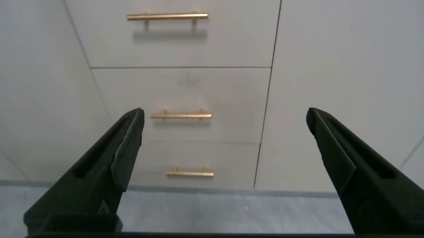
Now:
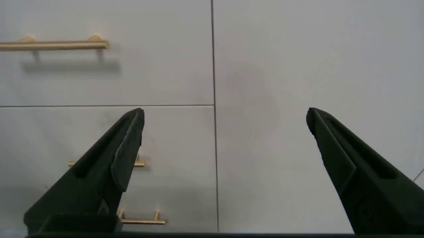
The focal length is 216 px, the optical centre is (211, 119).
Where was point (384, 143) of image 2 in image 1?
[400, 102]
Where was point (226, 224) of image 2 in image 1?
[262, 183]
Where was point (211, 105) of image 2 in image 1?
[269, 67]
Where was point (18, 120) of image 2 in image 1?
[116, 79]
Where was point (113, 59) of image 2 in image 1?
[203, 28]
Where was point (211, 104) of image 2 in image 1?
[269, 66]
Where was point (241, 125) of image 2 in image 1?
[288, 84]
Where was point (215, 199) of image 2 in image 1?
[256, 154]
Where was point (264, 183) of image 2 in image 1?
[299, 139]
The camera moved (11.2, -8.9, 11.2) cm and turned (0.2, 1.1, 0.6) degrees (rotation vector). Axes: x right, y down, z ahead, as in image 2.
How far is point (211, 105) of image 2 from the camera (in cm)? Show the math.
Same point in image 1: (269, 67)
Lens distortion: small
Without the rotation = (269, 67) rotated by (-0.2, -1.1, -0.6) degrees = (264, 67)
Shift in x = 264 - 211 = 53 px
Pixels from centre = 264 - 211 = 53 px
Depth = (focal length * move right - pixels from centre * move ahead) / shift = (216 * 11.2 - 53 * 11.2) / 53 = (2419.2 - 593.6) / 53 = 1825.6 / 53 = 34.4 cm
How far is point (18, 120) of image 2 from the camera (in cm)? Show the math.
Same point in image 1: (116, 79)
Lens distortion: small
Without the rotation = (116, 79) rotated by (-0.2, -1.1, -0.6) degrees = (111, 80)
Shift in x = 111 - 18 = 93 px
Pixels from centre = 111 - 211 = -100 px
Depth = (focal length * move right - pixels from centre * move ahead) / shift = (216 * 11.2 - (-100) * 11.2) / 93 = (2419.2 - (-1120)) / 93 = 3539.2 / 93 = 38.1 cm
